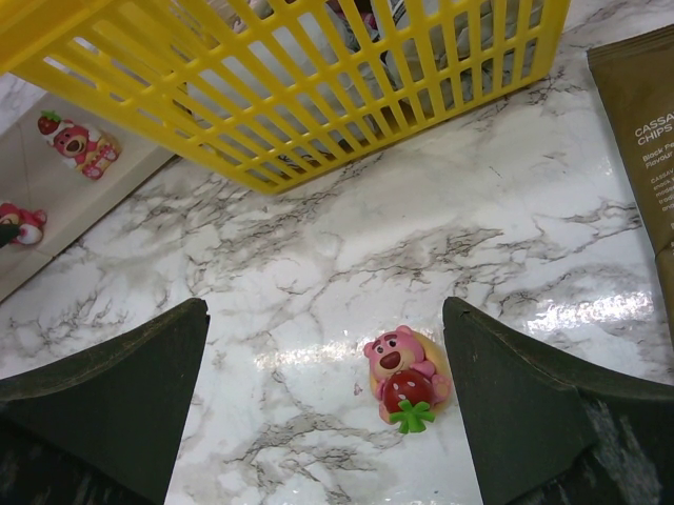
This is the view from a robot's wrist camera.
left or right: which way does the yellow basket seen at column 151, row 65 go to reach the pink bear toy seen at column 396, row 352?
Right.
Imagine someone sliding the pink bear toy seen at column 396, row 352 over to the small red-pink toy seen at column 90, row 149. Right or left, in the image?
Left.
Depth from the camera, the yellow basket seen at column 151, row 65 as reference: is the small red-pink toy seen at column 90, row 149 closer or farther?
Farther.
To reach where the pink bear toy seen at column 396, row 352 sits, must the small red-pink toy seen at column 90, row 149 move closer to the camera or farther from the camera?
Closer.
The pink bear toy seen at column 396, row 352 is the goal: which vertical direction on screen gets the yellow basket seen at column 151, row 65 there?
Down.
